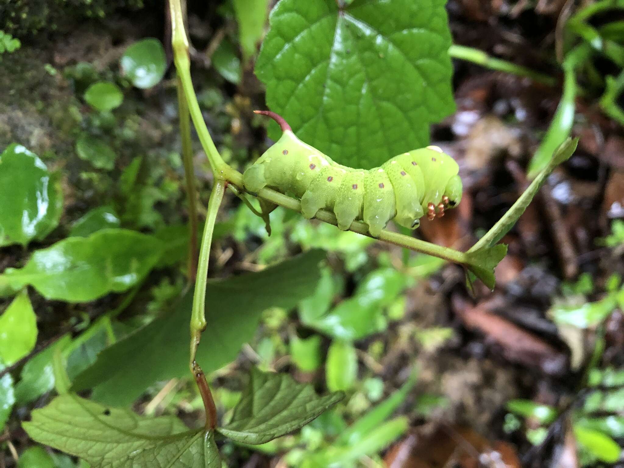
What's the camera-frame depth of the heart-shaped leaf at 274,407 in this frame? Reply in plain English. From where the picture was taken, the heart-shaped leaf at 274,407 is about 4.4 in away.
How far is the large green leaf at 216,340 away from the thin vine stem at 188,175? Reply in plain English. distance from the large green leaf at 216,340 to the thin vine stem at 188,175 is roughly 2.1 in
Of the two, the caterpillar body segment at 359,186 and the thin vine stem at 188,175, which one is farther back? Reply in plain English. Out of the caterpillar body segment at 359,186 and the thin vine stem at 188,175, the one further from the camera is the thin vine stem.
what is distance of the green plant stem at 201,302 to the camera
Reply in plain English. Seen from the camera, the green plant stem at 201,302 lies at a depth of 3.9 in.
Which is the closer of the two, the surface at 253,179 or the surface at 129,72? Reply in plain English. Weighing the surface at 253,179 against the surface at 129,72 for camera distance, the nearer is the surface at 253,179.
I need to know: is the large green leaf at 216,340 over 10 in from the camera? no
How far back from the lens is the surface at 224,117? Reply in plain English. The z-distance from the camera to the surface at 224,117 is 8.0 in.
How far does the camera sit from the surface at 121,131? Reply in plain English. Relative to the camera, the surface at 121,131 sits at a depth of 6.6 in.
